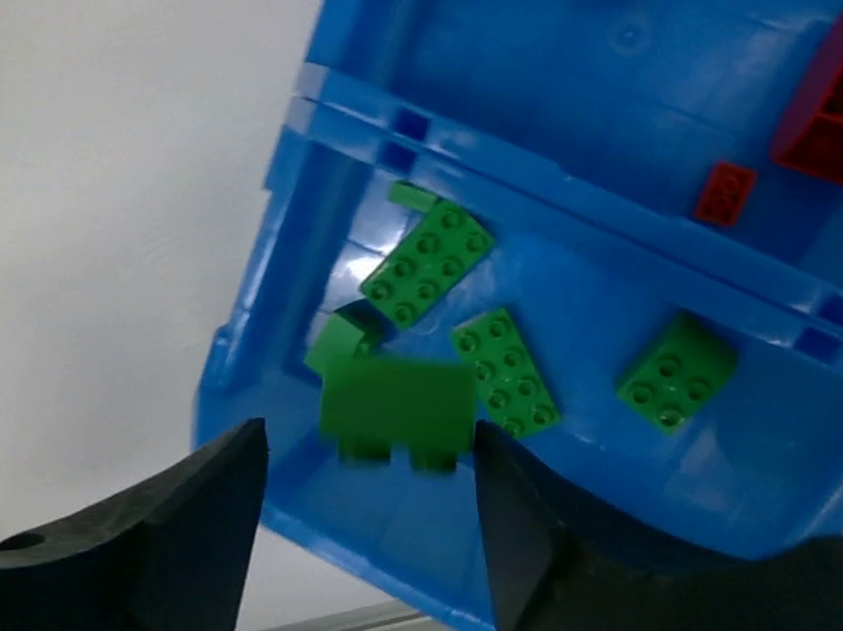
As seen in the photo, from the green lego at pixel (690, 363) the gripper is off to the left.
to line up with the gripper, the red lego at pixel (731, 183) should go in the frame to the left.
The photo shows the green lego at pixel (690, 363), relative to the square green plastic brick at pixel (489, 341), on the right.
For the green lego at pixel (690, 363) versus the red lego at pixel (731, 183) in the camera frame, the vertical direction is down.
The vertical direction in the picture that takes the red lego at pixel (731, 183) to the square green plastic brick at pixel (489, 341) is down.
